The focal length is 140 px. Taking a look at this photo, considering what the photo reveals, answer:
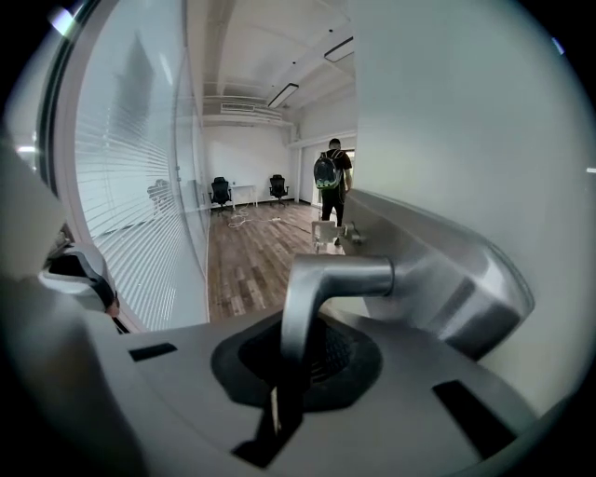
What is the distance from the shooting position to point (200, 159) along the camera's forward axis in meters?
2.569

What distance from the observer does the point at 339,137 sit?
2.936 metres

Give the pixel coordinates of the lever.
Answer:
(326, 279)

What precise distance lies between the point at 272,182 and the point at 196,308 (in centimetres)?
434.1

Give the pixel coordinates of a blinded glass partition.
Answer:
[140, 186]

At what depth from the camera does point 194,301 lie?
807mm

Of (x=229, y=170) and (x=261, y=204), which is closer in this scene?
(x=229, y=170)

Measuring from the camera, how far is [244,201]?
4.451 metres

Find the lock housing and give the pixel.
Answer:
(447, 279)

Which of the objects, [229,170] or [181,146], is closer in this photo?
[181,146]

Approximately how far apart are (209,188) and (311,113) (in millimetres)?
3864

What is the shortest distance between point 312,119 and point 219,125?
2.804m

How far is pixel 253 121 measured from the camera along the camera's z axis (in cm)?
338.8

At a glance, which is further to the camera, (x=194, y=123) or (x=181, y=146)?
(x=194, y=123)

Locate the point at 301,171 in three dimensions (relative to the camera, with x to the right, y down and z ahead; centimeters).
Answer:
(8.8, -224.1, 477.5)

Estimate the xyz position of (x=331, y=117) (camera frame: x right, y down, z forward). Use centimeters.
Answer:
(84.6, -306.1, 301.5)

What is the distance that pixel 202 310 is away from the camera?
2.988 feet

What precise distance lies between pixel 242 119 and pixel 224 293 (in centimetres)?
439.3

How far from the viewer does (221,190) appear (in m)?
3.668

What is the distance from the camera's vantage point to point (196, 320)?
730mm
